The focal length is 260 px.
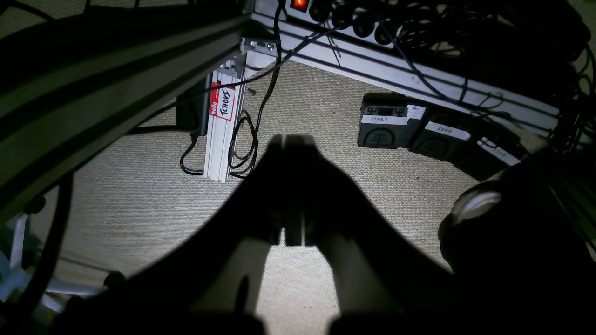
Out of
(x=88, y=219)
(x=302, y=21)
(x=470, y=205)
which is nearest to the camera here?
(x=302, y=21)

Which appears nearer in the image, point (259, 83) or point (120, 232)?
point (259, 83)

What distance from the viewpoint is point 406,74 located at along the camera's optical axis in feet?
1.555

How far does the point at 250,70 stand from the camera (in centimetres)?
50.2

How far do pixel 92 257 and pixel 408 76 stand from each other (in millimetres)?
1307

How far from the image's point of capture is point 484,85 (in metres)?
0.481

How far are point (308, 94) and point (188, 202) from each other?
0.543 metres

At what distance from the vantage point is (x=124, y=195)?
84.6 cm

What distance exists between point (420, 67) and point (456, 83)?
0.079 meters

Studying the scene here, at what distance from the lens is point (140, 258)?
101.9 centimetres

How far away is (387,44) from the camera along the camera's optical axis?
0.450 m

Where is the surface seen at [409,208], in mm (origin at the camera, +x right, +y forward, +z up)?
(317, 737, -117)

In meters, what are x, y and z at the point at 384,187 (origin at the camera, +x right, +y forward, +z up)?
(0.235, 0.704, -0.054)

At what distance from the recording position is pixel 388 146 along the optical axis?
605mm

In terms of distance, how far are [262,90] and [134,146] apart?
1.444ft

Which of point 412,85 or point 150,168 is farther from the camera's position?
point 150,168

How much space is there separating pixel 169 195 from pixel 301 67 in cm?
59.5

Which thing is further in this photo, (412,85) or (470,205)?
(470,205)

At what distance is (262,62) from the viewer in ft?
1.604

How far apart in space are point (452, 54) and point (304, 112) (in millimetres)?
314

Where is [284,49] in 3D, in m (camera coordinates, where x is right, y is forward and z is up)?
(-0.027, 0.461, 0.215)

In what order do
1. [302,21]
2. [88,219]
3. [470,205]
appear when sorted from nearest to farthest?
[302,21] → [470,205] → [88,219]

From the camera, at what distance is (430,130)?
55.6 cm
